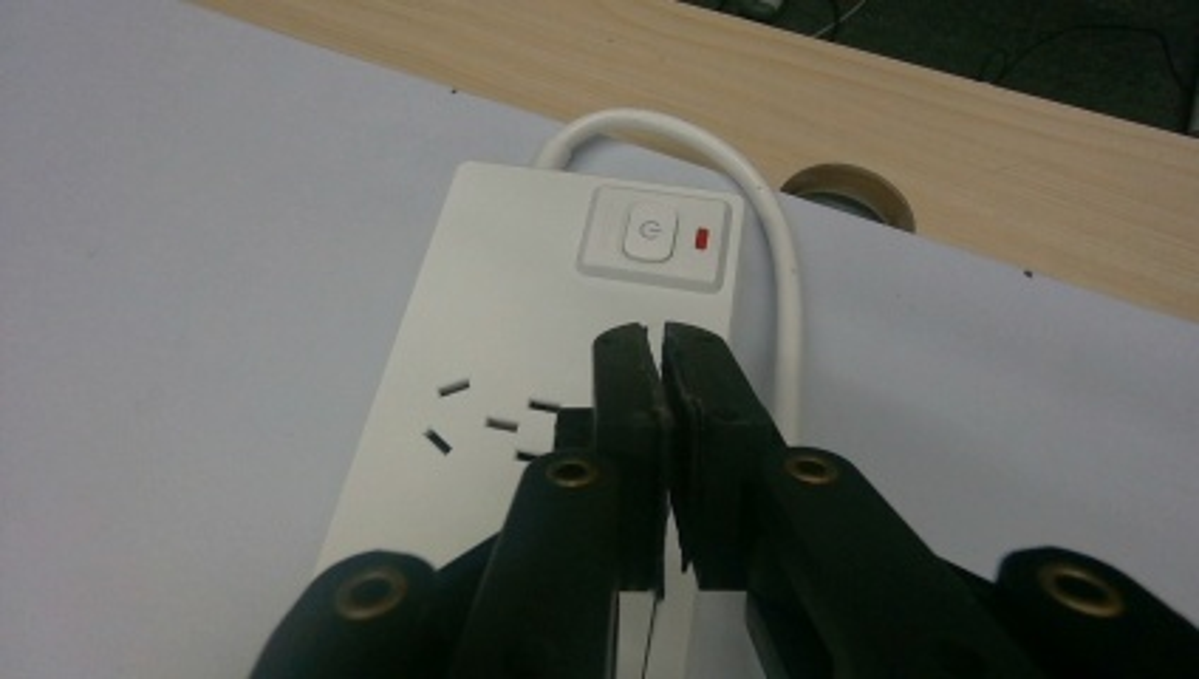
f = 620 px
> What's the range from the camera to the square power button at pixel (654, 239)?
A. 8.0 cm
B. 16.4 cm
B
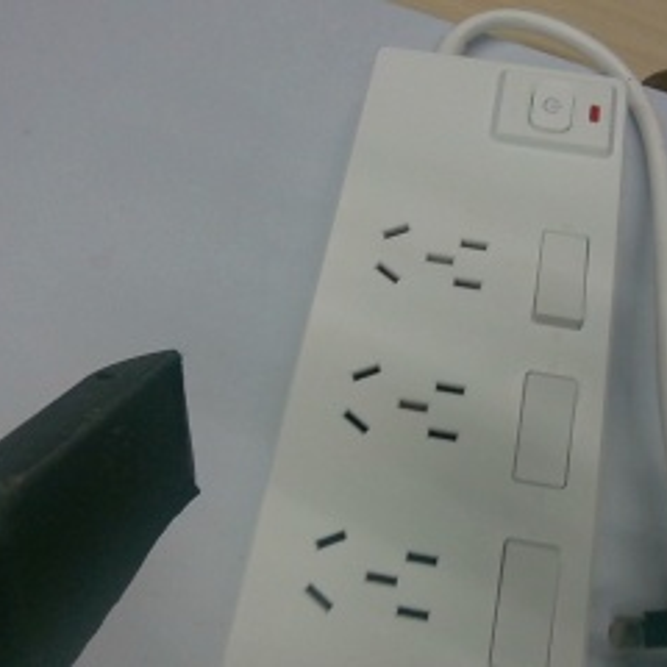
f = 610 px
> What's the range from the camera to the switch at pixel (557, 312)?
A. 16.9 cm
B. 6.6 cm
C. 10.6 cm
A
